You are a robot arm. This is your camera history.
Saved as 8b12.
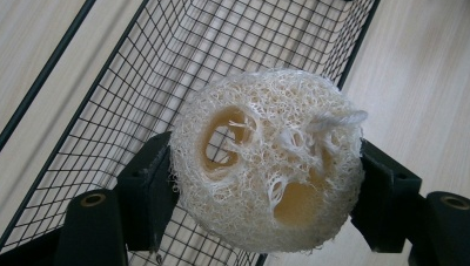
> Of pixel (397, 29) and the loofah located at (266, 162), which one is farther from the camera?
Pixel (397, 29).
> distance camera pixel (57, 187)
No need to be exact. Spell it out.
Twenty-two centimetres.
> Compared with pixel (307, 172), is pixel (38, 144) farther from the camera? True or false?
True.
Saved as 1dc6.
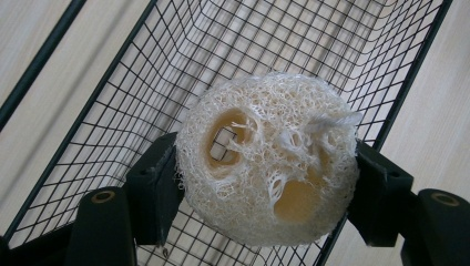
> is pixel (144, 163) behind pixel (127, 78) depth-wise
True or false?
False.
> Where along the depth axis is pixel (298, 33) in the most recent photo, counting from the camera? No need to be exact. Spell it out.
Twenty-one centimetres.
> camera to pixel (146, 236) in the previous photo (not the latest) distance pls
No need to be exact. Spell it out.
Seven centimetres.
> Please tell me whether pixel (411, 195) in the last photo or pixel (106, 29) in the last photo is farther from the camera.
Pixel (106, 29) in the last photo.
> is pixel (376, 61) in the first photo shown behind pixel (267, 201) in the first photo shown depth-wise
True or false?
True.
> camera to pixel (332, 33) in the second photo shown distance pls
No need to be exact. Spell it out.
Twenty-two centimetres.
